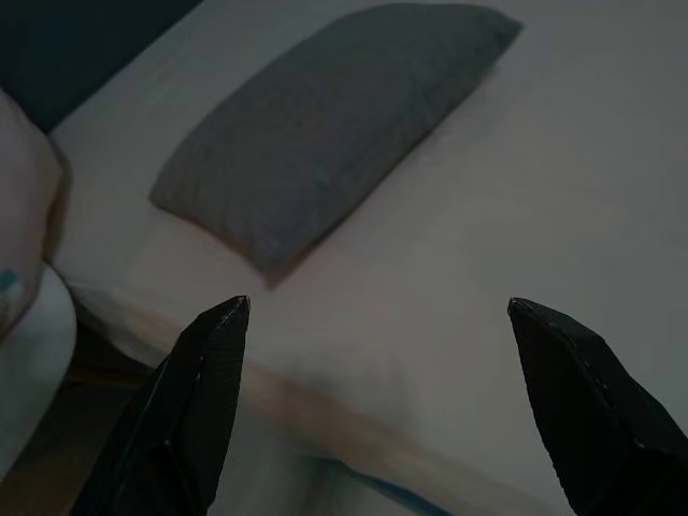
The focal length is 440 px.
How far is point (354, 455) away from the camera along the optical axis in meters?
0.336

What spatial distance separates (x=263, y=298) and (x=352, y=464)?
0.177m

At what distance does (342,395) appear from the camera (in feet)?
1.191

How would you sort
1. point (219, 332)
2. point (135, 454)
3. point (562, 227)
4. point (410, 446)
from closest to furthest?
point (135, 454) < point (219, 332) < point (410, 446) < point (562, 227)

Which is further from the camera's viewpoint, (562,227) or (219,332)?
(562,227)

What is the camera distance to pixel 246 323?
10.8cm

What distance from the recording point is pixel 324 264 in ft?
1.452

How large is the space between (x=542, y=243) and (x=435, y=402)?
199mm

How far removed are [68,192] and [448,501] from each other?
2.100ft

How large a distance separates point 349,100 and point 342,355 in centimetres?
25.1

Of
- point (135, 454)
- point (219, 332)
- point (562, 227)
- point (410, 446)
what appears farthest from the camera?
point (562, 227)

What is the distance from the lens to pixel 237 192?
15.20 inches

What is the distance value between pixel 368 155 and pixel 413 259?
11.2 centimetres

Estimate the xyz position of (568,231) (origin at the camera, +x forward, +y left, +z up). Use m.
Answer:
(0.439, -0.228, 0.022)

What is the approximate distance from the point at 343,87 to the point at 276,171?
13.6 cm

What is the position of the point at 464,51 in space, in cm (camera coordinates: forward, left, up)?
(47.2, -13.2, 22.0)

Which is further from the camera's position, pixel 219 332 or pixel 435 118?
pixel 435 118

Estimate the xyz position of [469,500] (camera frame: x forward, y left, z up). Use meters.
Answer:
(0.306, -0.089, -0.175)

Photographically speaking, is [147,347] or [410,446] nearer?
[410,446]

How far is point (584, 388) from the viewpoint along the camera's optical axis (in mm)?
78

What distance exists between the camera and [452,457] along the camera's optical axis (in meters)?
0.322

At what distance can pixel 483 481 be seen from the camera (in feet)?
1.020

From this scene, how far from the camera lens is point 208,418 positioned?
0.261 feet
